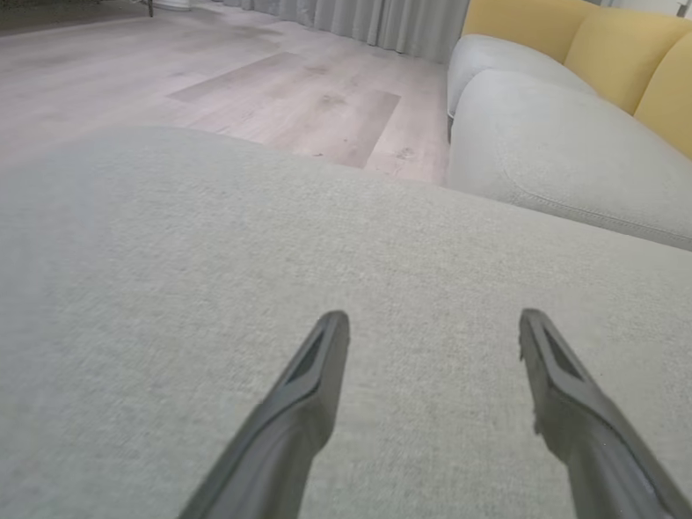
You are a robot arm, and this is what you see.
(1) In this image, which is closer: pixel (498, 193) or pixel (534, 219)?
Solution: Pixel (534, 219)
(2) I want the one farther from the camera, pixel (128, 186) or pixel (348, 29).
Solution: Pixel (348, 29)
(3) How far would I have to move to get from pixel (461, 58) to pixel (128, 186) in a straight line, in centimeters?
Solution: 200 centimeters
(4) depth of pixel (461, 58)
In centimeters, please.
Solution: 200 centimeters
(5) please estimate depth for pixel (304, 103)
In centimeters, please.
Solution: 186 centimeters
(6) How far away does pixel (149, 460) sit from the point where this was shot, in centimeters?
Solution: 18 centimeters
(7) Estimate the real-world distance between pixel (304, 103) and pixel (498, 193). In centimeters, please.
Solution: 138 centimeters
